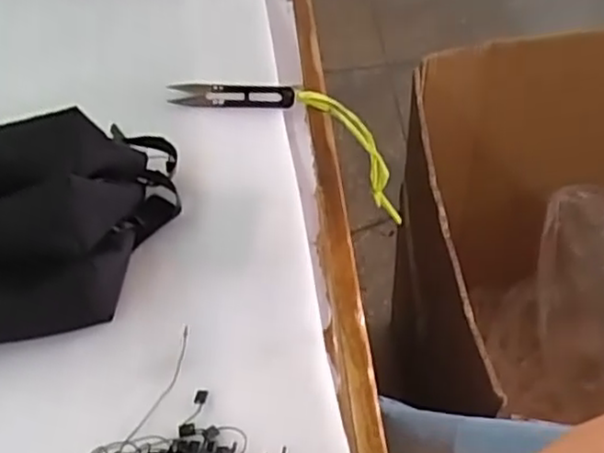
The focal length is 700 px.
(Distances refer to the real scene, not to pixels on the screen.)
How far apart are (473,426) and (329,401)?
0.14 m

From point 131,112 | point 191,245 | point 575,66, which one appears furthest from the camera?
point 575,66

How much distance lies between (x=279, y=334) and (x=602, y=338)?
84.1 centimetres

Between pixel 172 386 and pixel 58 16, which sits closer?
pixel 172 386

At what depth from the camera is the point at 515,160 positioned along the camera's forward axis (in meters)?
1.04

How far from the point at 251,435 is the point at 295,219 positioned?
0.575 feet

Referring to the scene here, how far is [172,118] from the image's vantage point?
0.56 metres

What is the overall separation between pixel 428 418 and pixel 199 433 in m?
0.19

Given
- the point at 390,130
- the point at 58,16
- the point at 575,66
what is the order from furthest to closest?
the point at 390,130 → the point at 575,66 → the point at 58,16

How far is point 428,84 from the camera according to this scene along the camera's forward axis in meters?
0.91

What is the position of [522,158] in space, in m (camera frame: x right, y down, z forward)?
(0.323, -0.097, 1.038)

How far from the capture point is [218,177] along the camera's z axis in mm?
534

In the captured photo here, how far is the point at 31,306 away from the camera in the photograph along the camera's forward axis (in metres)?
0.44

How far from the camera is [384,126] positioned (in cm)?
163.5

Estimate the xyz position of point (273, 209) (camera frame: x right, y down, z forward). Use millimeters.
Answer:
(-21, -11, 528)

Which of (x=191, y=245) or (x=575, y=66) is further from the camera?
(x=575, y=66)

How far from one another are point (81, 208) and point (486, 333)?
3.018 feet

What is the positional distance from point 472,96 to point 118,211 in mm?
591

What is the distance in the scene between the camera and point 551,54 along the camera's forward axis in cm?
89.7

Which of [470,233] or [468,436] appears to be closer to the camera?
[468,436]

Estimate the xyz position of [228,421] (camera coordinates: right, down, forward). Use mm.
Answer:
(-46, 121, 423)

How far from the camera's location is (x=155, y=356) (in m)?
0.46

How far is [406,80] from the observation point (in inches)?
63.10
